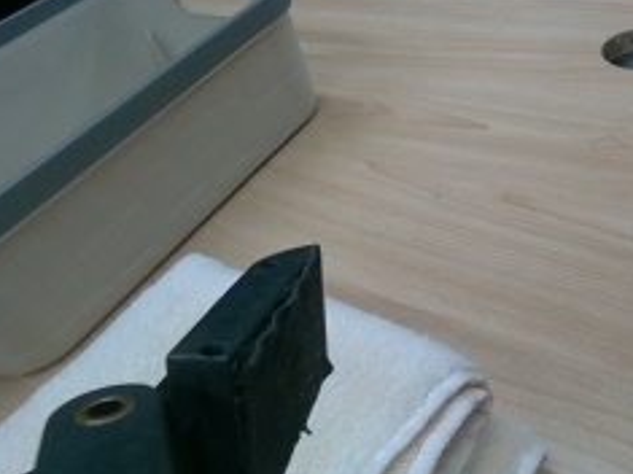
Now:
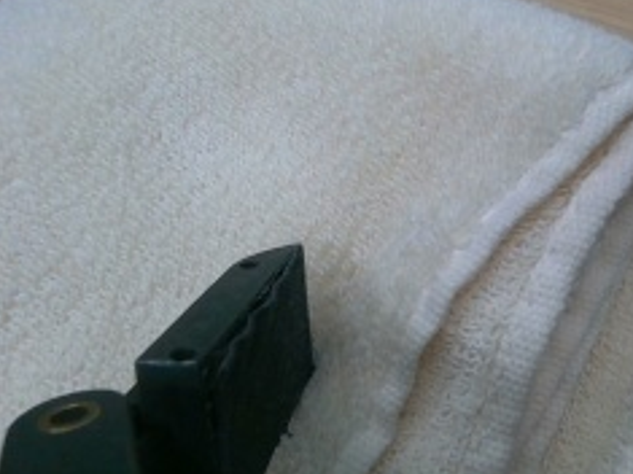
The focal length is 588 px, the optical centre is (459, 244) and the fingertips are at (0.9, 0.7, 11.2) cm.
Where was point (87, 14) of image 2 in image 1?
[141, 332]
